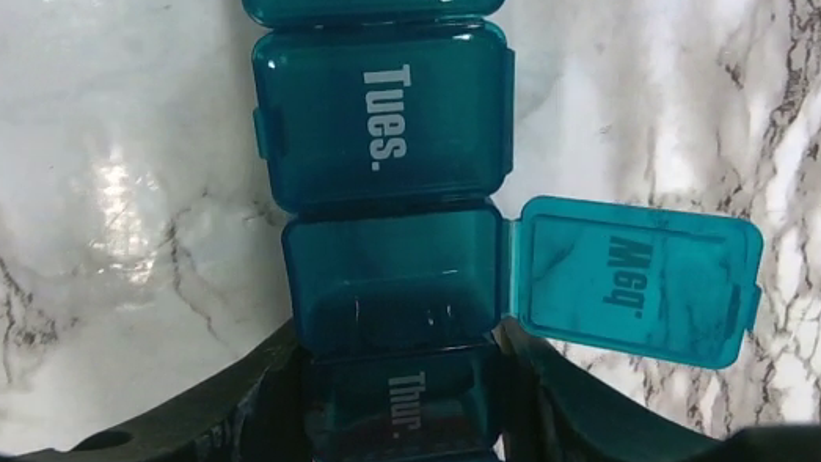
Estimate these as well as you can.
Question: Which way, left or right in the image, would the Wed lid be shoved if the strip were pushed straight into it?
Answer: right

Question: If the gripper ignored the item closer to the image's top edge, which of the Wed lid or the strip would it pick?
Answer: the Wed lid

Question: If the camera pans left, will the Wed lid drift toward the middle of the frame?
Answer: no

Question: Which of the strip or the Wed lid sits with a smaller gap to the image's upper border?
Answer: the strip

